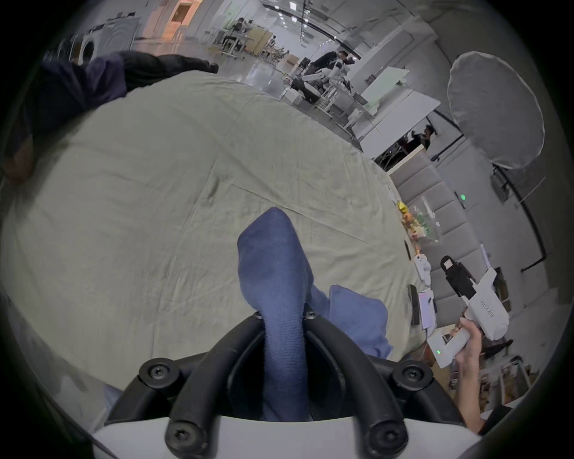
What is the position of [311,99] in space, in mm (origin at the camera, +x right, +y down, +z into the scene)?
(530, -2868, 3004)

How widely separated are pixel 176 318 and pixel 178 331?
16 millimetres

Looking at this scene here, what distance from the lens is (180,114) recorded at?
328 millimetres

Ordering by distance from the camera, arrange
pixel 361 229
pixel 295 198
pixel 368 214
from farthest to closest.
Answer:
1. pixel 368 214
2. pixel 361 229
3. pixel 295 198

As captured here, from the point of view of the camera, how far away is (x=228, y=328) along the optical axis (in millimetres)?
200

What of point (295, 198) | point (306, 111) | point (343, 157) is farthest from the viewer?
point (306, 111)

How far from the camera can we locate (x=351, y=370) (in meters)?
0.046

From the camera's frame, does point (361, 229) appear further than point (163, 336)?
Yes

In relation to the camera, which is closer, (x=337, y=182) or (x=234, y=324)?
(x=234, y=324)

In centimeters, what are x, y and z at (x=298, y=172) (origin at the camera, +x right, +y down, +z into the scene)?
(3.2, -16.4, 46.2)

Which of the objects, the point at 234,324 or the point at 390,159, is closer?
the point at 234,324

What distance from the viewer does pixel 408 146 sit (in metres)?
2.983

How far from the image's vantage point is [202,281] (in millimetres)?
213

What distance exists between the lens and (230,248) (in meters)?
0.258

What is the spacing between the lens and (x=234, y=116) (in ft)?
1.457

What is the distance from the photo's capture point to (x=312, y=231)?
0.378 meters

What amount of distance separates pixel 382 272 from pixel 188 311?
512mm

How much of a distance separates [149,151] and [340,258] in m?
0.480

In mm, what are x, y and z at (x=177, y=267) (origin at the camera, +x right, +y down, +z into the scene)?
(-151, 52, 201)

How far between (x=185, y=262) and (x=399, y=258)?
70.9 cm

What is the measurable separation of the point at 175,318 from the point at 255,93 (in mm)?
905

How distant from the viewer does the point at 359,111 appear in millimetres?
3254

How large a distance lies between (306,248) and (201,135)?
0.361 m
